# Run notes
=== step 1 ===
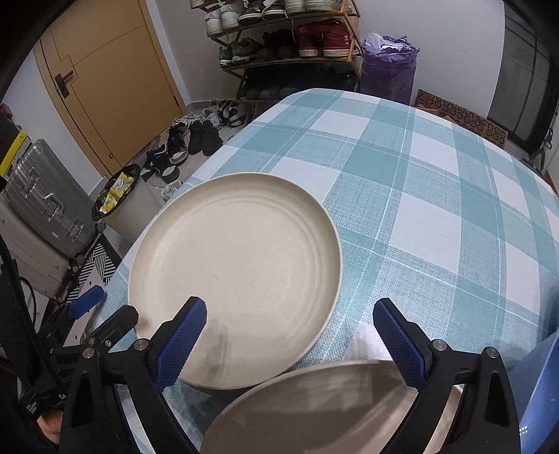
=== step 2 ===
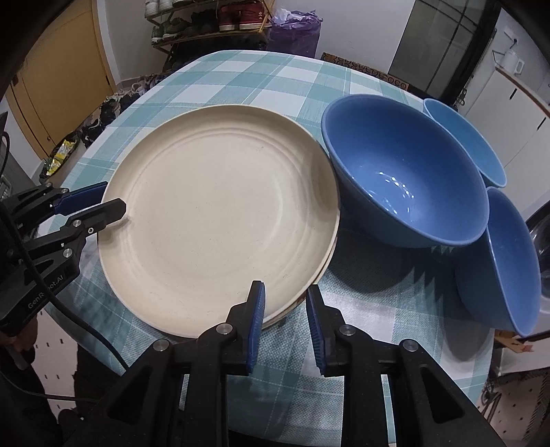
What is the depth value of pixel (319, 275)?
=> Approximately 5.0 inches.
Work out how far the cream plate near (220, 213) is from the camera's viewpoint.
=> Approximately 6.6 inches.
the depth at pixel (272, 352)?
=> Approximately 5.8 inches.
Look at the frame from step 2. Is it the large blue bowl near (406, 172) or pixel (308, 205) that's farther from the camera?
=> The large blue bowl near (406, 172).
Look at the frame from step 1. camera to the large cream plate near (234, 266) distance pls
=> Approximately 7.3 inches.
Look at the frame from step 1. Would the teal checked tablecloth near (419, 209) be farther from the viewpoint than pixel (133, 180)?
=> No.
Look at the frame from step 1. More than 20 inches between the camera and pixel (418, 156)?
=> No.
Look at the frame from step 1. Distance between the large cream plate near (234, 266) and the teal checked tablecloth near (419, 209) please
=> Approximately 7.5 inches.
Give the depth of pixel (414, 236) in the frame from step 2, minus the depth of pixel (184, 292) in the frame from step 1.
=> -2.7 inches.
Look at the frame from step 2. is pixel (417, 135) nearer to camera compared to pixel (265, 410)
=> No.
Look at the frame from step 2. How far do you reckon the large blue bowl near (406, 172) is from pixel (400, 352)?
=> Approximately 8.3 inches.
